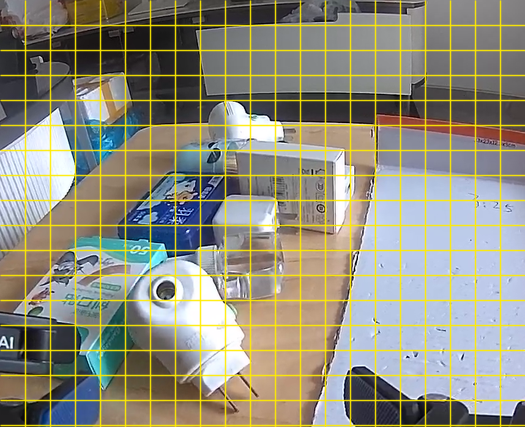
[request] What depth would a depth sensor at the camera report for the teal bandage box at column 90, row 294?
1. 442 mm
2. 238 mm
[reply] 2
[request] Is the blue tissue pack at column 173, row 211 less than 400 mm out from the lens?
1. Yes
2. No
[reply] 1
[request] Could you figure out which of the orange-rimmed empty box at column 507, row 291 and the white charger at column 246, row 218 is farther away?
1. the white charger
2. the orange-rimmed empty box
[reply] 1
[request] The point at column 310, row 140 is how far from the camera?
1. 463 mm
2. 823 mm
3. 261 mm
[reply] 1
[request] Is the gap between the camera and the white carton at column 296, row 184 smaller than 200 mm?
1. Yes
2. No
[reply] 2
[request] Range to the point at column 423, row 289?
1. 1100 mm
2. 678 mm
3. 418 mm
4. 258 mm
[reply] 4
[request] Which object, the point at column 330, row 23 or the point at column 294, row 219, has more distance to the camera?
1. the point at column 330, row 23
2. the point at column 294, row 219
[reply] 1
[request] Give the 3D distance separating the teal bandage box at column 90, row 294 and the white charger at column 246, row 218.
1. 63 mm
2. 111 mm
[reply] 2
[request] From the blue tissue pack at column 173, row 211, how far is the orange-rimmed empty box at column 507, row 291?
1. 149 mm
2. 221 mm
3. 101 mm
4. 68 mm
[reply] 2
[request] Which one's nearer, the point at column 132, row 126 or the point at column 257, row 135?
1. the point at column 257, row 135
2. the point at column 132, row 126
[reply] 1
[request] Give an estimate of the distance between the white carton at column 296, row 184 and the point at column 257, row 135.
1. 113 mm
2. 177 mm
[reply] 1
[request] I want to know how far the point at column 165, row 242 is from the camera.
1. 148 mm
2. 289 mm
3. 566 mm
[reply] 2
